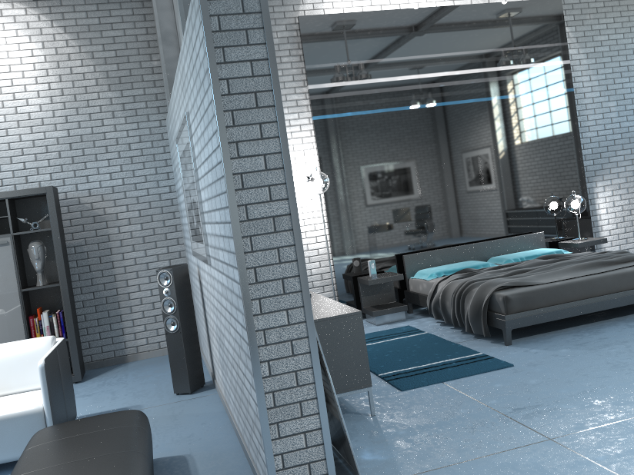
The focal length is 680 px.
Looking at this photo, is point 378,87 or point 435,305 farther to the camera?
point 378,87

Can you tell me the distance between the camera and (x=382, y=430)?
13.5 feet

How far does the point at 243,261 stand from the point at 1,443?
7.80 feet

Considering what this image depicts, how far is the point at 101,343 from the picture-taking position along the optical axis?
727 cm

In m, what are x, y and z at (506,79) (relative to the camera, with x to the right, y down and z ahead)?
(2.31, -1.92, 8.21)

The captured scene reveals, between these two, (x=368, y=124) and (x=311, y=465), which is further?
(x=368, y=124)

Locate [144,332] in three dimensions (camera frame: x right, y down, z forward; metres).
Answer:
(-1.85, 1.02, 7.37)

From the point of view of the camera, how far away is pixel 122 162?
7282 millimetres

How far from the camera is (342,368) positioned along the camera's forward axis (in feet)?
14.2

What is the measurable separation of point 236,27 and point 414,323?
473 centimetres

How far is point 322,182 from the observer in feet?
23.6

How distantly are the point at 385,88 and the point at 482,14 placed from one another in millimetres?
1566

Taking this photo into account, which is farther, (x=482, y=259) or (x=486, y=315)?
(x=482, y=259)

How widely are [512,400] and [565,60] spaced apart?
18.2ft

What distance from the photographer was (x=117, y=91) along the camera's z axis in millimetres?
7258

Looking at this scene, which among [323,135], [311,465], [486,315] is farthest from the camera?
[323,135]

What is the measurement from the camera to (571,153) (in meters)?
8.45

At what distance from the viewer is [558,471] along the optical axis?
3.22m

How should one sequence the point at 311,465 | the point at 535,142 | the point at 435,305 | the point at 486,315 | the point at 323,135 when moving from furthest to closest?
the point at 535,142, the point at 323,135, the point at 435,305, the point at 486,315, the point at 311,465

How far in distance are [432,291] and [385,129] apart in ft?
6.70

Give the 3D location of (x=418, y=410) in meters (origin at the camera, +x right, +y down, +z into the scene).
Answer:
(0.65, 1.10, 4.38)

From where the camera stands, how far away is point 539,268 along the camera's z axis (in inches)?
253

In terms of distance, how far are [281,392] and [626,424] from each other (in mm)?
1908
